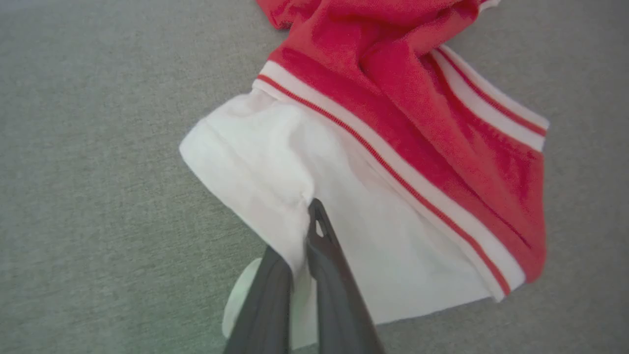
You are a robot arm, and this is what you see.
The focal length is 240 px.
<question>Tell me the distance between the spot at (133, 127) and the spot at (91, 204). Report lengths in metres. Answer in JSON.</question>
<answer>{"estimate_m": 0.046}</answer>
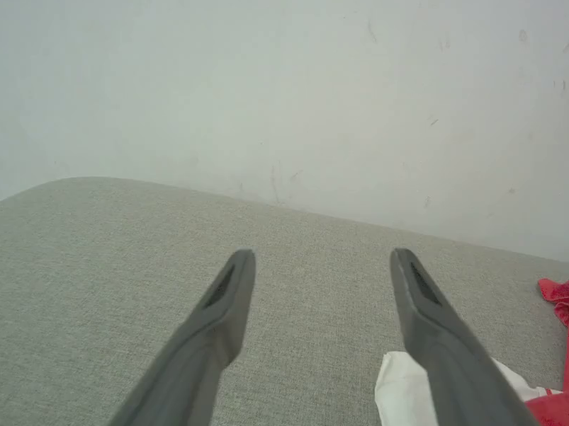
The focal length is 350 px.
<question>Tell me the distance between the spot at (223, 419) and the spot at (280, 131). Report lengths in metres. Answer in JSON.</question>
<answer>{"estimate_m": 0.416}</answer>
